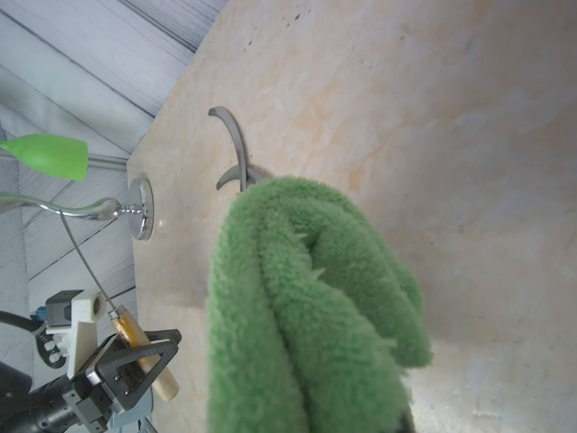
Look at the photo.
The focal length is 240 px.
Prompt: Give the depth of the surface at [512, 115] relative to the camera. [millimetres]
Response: ~136 mm

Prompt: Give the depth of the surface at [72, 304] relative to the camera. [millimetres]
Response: ~246 mm

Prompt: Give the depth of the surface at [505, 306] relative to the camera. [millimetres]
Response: ~136 mm

